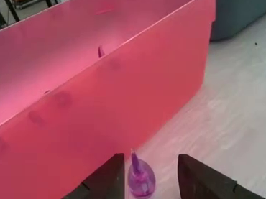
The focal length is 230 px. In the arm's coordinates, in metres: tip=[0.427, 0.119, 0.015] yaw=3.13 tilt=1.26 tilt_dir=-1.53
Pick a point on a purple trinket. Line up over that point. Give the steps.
Purple trinket: at (140, 180)
Where the gripper would land: (156, 185)
Offset right in the picture ~ -0.008 m
Offset up in the picture ~ 0.002 m
Picture right, in the arm's axes = (cos(yaw), sin(yaw)) = (cos(3.13), sin(3.13)) = (-1.000, 0.012)
Picture up, in the arm's axes = (-sin(yaw), cos(yaw)) = (-0.012, -1.000)
Move = offset right * picture right + offset up * picture up = -0.008 * (-1.000, 0.012) + 0.002 * (-0.012, -1.000) = (0.008, -0.002) m
Target = tip + move = (0.427, 0.119) + (0.008, -0.002) = (0.435, 0.117) m
Distance to move = sqrt(0.008**2 + (-0.002)**2) = 0.008 m
Lined up before the move (within 0.02 m)? 0.008 < 0.02, so yes
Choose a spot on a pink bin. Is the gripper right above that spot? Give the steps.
Pink bin: at (64, 100)
Where the gripper would land: (156, 185)
Offset right in the picture ~ -0.027 m
Offset up in the picture ~ -0.003 m
Picture right, in the arm's axes = (cos(yaw), sin(yaw)) = (cos(3.13), sin(3.13)) = (-1.000, 0.012)
Picture up, in the arm's axes = (-sin(yaw), cos(yaw)) = (-0.012, -1.000)
Move = offset right * picture right + offset up * picture up = -0.027 * (-1.000, 0.012) + (-0.003) * (-0.012, -1.000) = (0.027, 0.003) m
Target = tip + move = (0.427, 0.119) + (0.027, 0.003) = (0.454, 0.122) m
Distance to move = sqrt(0.027**2 + 0.003**2) = 0.027 m
Lined up (within 0.02 m)? 0.027 >= 0.02, so no
